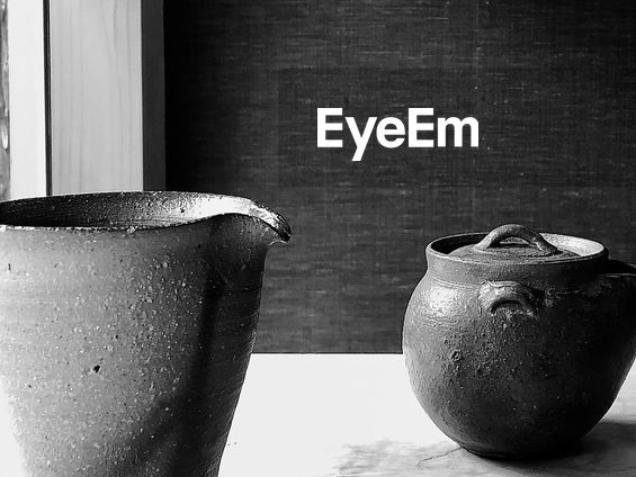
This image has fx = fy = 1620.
Quick question, how long is the teapot lid? In mm, please.

73 mm

Can you see whether the tall clay vessel located at (x=122, y=365) or the lidded clay teapot is farther from the camera?

The lidded clay teapot

How far does the teapot lid lie from the point of view of this shot? In mm, please.

700 mm

Based on this photo, what's the distance between the lidded clay teapot located at (x=521, y=338) and the tall clay vessel located at (x=122, y=365)? In mm, please.

170 mm

